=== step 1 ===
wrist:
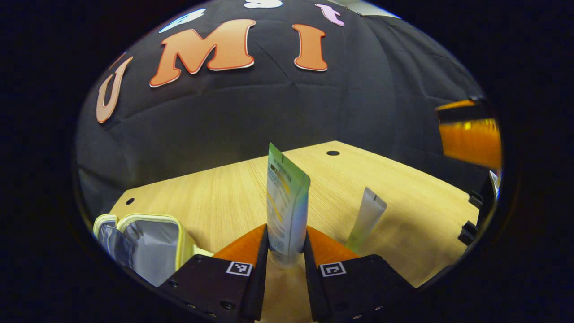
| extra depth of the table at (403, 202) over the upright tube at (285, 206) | 0.159 m. |
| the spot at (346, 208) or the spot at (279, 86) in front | The spot at (346, 208). |
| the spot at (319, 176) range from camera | 0.412 m. |
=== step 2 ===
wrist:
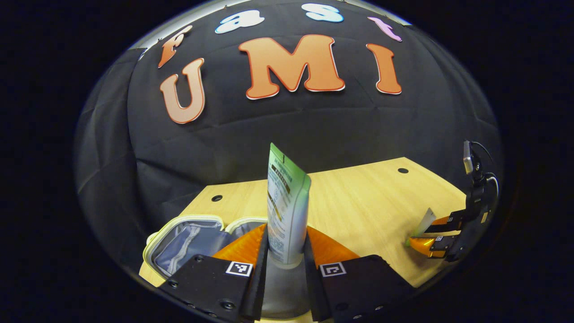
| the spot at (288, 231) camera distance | 0.094 m. |
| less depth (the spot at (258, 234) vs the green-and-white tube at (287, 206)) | The green-and-white tube at (287, 206). |
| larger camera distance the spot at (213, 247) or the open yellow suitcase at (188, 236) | The open yellow suitcase at (188, 236). |
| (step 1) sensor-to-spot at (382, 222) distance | 0.215 m. |
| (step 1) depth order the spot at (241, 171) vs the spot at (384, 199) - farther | The spot at (241, 171). |
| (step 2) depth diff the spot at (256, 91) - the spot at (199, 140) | -0.112 m. |
